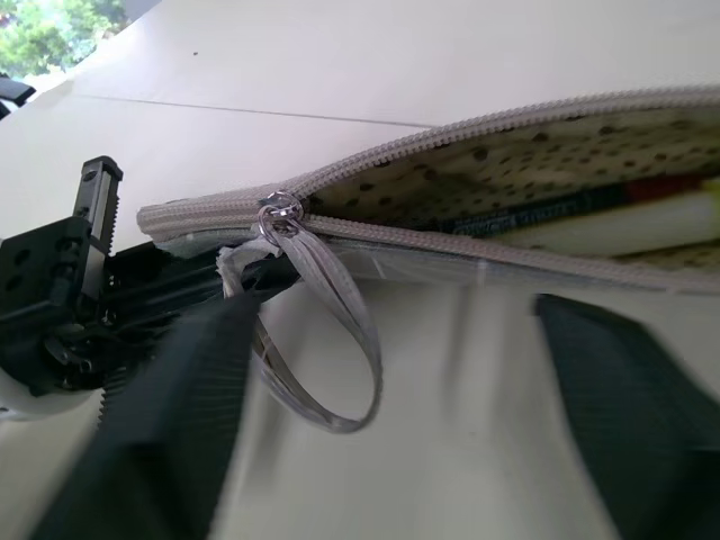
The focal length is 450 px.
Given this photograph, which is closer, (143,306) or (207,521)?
(207,521)

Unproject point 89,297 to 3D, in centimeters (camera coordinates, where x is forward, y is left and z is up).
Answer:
(14.5, 8.7, -0.9)

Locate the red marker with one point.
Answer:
[666, 185]

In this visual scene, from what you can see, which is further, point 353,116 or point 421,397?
point 353,116

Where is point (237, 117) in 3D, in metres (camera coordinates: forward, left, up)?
(0.361, 0.095, 0.124)

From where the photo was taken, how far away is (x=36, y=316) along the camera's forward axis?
0.438 ft

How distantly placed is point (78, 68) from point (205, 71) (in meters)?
0.289

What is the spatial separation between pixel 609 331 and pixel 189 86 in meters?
0.459

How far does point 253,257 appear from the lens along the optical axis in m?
0.141

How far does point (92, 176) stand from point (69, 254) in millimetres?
49

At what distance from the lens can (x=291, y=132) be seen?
32.1 centimetres

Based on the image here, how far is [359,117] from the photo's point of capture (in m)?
0.305

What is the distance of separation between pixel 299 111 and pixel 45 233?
22.1cm

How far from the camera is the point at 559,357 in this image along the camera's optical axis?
89 mm

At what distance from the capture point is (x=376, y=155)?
0.379 ft

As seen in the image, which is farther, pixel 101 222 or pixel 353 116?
pixel 353 116

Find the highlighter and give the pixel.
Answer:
[609, 230]

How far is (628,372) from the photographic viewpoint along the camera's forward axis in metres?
0.068

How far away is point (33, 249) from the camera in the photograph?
0.148 meters
